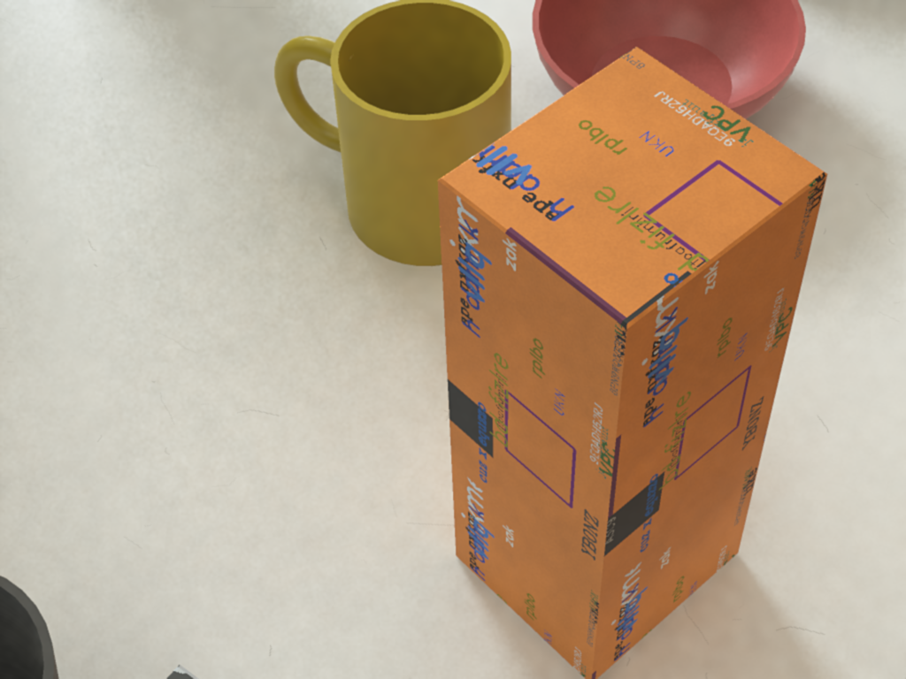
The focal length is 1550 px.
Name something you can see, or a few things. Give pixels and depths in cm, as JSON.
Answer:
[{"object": "box", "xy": [616, 348], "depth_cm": 39.2}]

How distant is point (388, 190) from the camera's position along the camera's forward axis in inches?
24.77

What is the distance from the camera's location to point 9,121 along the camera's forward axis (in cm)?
72.3

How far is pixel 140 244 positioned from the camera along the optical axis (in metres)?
0.674

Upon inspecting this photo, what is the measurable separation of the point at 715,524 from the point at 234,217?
0.267 m

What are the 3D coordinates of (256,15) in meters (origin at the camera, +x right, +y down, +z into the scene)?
(-0.097, -0.160, 0.765)

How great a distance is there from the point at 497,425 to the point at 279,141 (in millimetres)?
278

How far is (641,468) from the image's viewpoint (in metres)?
0.448

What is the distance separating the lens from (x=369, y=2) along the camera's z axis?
76.9 cm

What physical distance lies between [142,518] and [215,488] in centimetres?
2.9

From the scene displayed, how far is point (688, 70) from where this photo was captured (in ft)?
2.385

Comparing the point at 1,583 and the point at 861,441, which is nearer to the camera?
the point at 1,583

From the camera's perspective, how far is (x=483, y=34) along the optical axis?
635mm

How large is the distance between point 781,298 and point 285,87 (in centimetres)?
29.2

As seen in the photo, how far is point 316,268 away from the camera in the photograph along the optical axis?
0.663m

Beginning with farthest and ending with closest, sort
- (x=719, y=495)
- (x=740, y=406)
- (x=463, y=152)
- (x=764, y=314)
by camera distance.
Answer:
1. (x=463, y=152)
2. (x=719, y=495)
3. (x=740, y=406)
4. (x=764, y=314)

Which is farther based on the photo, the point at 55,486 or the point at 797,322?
the point at 797,322

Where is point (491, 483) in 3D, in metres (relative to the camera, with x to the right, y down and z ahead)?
(0.013, 0.047, 0.507)
